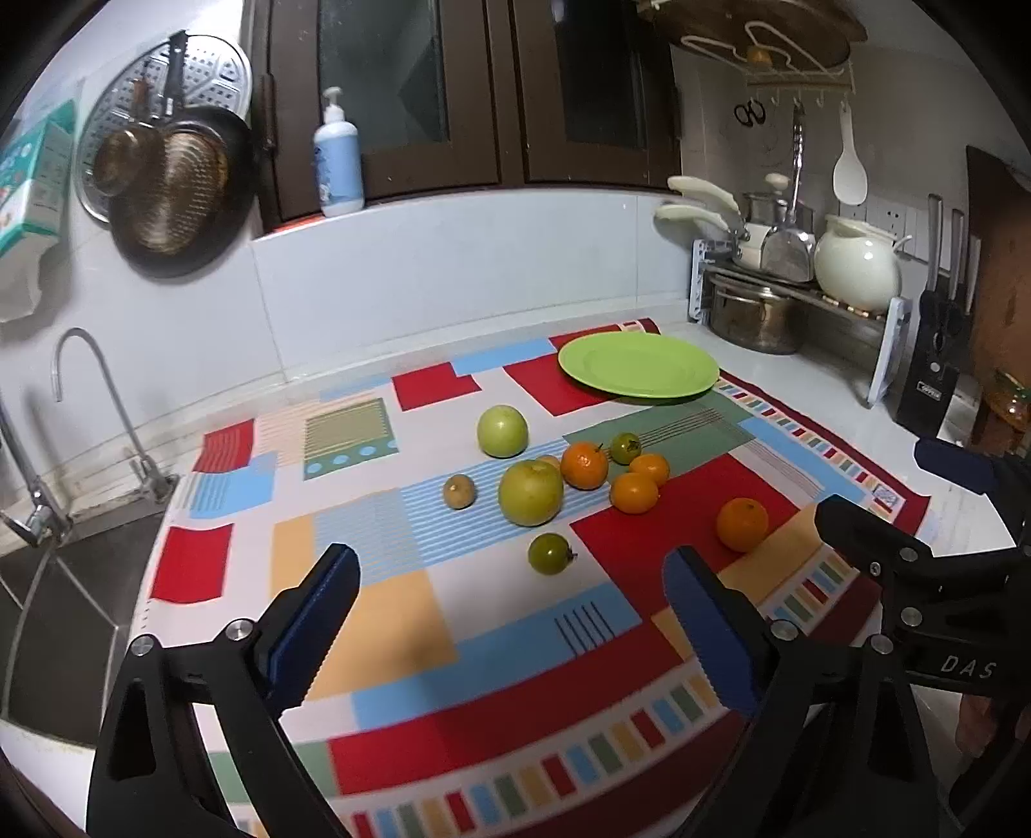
Input: From the camera's angle, does the orange seen at (742, 522) head right if it's pushed away from the big green fruit seen at (531, 484)?
Output: yes
Input: Should the robot plan a narrower path for the orange seen at (742, 522) than for the steel pot seen at (749, 315)?
Output: yes
Input: A case fits the steel pot seen at (749, 315) snugly. Would there be room to spare if the orange seen at (742, 522) were put in it instead?
Output: yes
Input: Sliding the big green fruit seen at (531, 484) toward the orange seen at (742, 522)? Push it left or right, as the camera sees it?
Output: right
